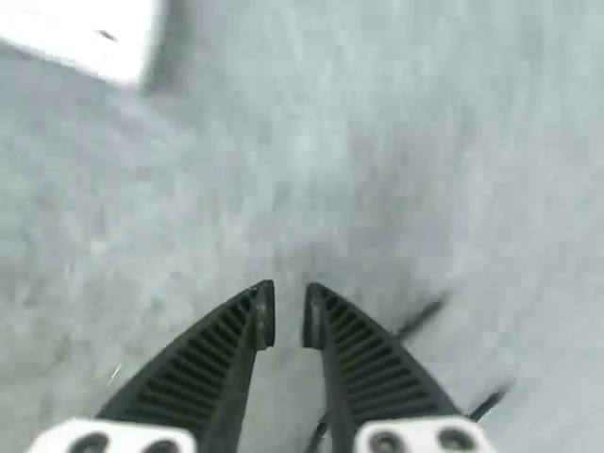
Measured point to point, the surface at x=458, y=389 and the surface at x=406, y=434 are 0.179 m apart.
Comparing how far the surface at x=458, y=389 and the surface at x=359, y=244 are from the camera, the farther is the surface at x=458, y=389.
Looking through the camera, the surface at x=68, y=91 is about 0.130 m away.
The surface at x=406, y=434 appears at a camera distance of 0.072 m.
The camera's distance to the surface at x=160, y=322 comes out to 0.156 m.
Depth comparison of the surface at x=294, y=99 and the surface at x=61, y=107: the farther is the surface at x=294, y=99.
The real-world distance between the surface at x=294, y=99 and the surface at x=359, y=244 is approximately 0.067 m.
